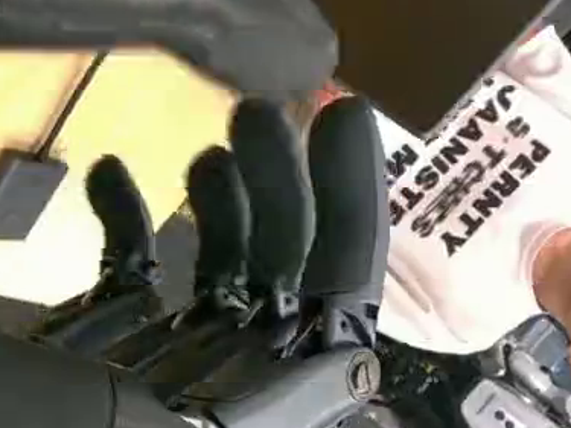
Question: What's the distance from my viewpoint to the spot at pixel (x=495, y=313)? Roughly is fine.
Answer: approximately 44 inches

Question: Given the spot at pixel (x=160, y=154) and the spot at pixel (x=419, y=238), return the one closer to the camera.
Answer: the spot at pixel (x=160, y=154)

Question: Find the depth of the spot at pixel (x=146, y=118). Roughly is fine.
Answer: approximately 23 inches

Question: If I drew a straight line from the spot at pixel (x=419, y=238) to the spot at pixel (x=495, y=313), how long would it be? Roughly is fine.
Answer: approximately 7 inches

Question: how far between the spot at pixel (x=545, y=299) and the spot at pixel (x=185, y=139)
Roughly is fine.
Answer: approximately 29 inches

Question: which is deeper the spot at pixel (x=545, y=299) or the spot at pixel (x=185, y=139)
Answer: the spot at pixel (x=545, y=299)

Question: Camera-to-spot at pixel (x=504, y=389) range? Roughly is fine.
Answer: approximately 78 inches

